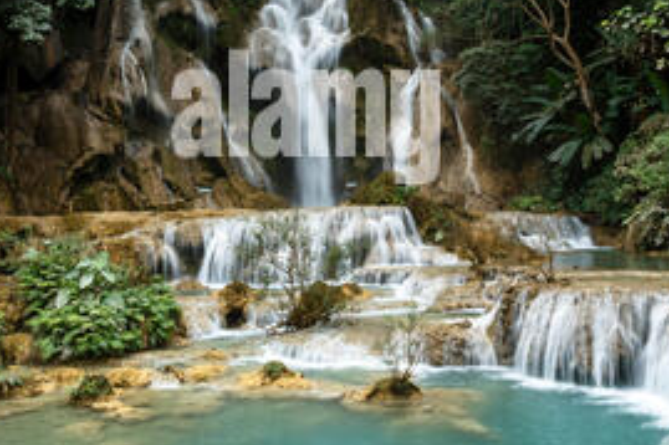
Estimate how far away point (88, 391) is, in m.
5.773
